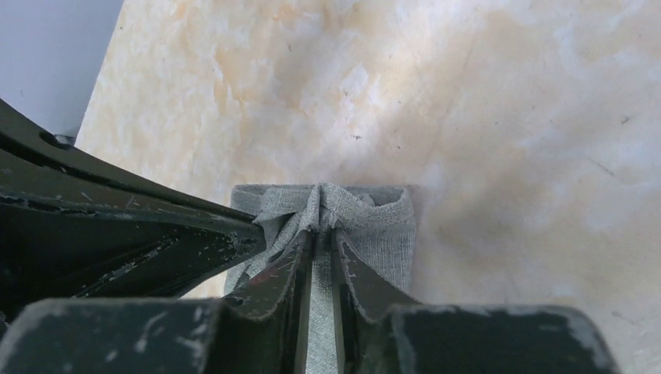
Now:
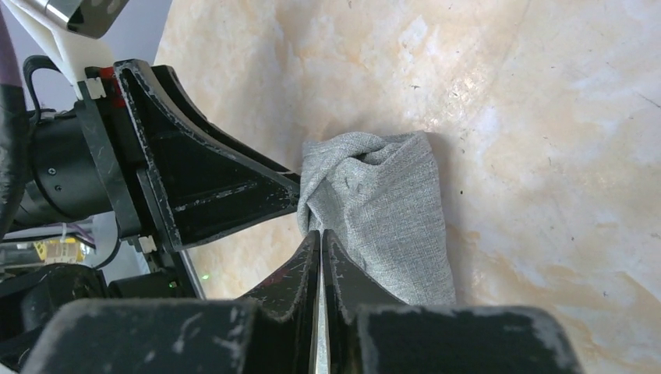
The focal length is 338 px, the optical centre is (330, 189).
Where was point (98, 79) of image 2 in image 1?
moved
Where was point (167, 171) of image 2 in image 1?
moved
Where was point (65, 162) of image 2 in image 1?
moved
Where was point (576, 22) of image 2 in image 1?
[517, 77]
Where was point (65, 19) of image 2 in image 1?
out of view
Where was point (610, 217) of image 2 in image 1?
[567, 291]
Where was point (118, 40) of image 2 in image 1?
[50, 73]
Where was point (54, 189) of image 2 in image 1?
out of view
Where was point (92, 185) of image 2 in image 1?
out of view
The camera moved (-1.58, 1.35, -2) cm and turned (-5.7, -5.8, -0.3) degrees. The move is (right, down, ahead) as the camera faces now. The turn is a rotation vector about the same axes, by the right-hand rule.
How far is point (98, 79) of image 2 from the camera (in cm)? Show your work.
In image 1: it moved, so can't triangulate
Depth ≈ 15.7 cm
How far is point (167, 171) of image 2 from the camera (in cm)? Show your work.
In image 1: it moved, so can't triangulate
Depth ≈ 18.1 cm
